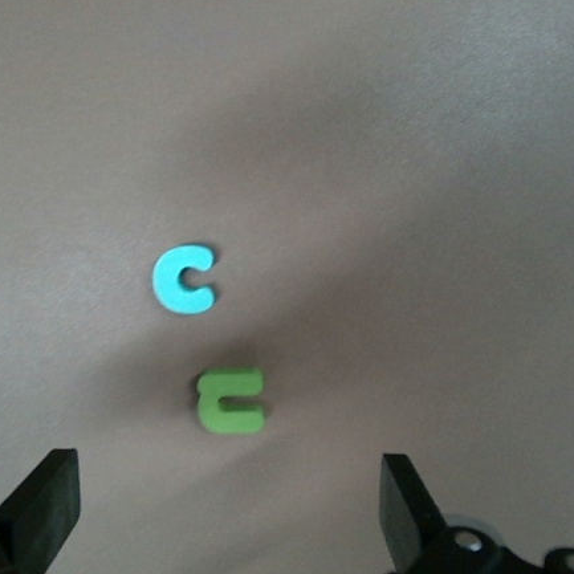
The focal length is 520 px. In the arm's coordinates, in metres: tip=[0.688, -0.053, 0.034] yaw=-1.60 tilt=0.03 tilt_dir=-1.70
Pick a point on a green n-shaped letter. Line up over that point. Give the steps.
Green n-shaped letter: pixel (222, 416)
Where the gripper would land: (233, 434)
Error right in the image ≈ -0.003 m
Error up in the image ≈ 0.010 m
Image right, in the arm's axes = (cos(yaw), sin(yaw)) = (cos(-1.60), sin(-1.60)) = (-0.029, -1.000)
Image up, in the arm's axes = (-sin(yaw), cos(yaw)) = (1.000, -0.029)
Move = error right · image right + error up · image up = -0.003 · (-0.029, -1.000) + 0.010 · (1.000, -0.029) = (0.010, 0.003) m
Goal = tip + move = (0.688, -0.053) + (0.010, 0.003) = (0.698, -0.050) m
Distance to move = √(0.010² + 0.003²) = 0.010 m
Lined up before the move (within 0.02 m)? 0.010 < 0.02, so yes
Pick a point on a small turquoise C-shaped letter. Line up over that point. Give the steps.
Small turquoise C-shaped letter: pixel (180, 298)
Where the gripper would land: (233, 434)
Error right in the image ≈ -0.018 m
Error up in the image ≈ 0.056 m
Image right, in the arm's axes = (cos(yaw), sin(yaw)) = (cos(-1.60), sin(-1.60)) = (-0.029, -1.000)
Image up, in the arm's axes = (-sin(yaw), cos(yaw)) = (1.000, -0.029)
Move = error right · image right + error up · image up = -0.018 · (-0.029, -1.000) + 0.056 · (1.000, -0.029) = (0.057, 0.016) m
Goal = tip + move = (0.688, -0.053) + (0.057, 0.016) = (0.745, -0.037) m
Distance to move = √(0.057² + 0.016²) = 0.059 m
Lined up before the move (within 0.02 m)? 0.059 ≥ 0.02, so no
